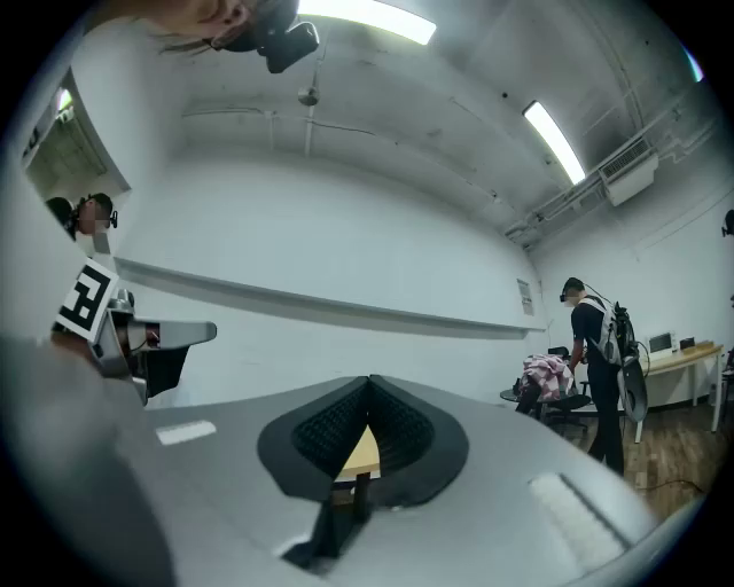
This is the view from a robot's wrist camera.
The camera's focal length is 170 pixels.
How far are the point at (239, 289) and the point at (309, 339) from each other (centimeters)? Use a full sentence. Going straight from the point at (239, 289) to the point at (309, 339) covers 66.7 centimeters.
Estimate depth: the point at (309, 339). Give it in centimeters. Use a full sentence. The point at (309, 339) has a depth from the camera of 120.1 centimeters.
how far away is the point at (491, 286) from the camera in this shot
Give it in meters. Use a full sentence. The z-distance from the camera to the point at (491, 286) is 1.844 meters.
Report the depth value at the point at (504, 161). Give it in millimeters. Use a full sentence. From where the picture was taken, the point at (504, 161) is about 1530 millimeters away.
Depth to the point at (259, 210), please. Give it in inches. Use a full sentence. The point at (259, 210) sits 48.8 inches from the camera.
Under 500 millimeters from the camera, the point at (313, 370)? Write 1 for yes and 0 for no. 0
